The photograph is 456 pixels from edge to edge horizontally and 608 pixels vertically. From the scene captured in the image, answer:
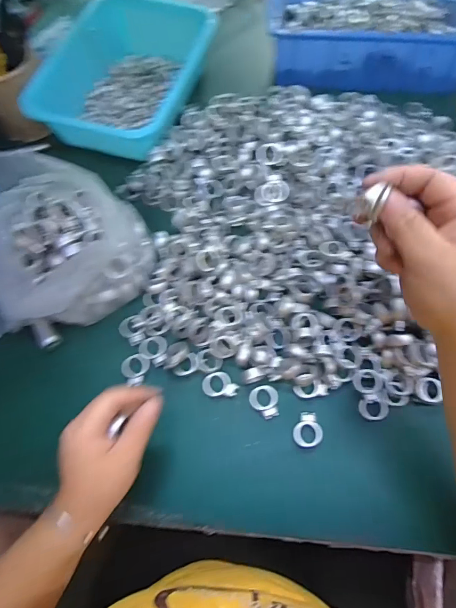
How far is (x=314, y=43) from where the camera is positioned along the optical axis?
21.21 inches

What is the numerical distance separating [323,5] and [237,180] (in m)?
0.340

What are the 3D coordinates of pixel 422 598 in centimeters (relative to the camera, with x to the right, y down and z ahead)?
(21.2, 32.1, 38.2)

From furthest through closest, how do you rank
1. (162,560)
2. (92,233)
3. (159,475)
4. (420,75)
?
(420,75)
(162,560)
(92,233)
(159,475)

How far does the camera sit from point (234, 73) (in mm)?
764

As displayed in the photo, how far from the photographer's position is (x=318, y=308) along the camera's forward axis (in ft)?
1.396

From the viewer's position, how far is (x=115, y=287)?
42.0 cm

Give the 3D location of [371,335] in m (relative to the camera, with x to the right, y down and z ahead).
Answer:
(0.152, 0.034, 0.392)

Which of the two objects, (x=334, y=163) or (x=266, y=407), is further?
(x=334, y=163)

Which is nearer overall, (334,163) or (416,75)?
(334,163)

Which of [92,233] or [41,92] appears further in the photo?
[41,92]

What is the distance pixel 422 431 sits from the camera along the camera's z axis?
359mm

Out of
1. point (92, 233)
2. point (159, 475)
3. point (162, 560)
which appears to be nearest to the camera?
point (159, 475)

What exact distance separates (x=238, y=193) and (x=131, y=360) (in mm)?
253

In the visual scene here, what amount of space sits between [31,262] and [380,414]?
0.394m

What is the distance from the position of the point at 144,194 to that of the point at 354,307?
1.015 feet

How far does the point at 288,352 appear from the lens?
1.296 feet

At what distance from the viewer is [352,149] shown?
46.2 centimetres

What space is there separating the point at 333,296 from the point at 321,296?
1.5 centimetres

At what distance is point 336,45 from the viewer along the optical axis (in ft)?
1.775

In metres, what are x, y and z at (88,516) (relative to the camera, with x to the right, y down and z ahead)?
(-0.111, 0.169, 0.294)

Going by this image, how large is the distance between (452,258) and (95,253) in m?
0.331

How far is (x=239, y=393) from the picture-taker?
0.396 metres
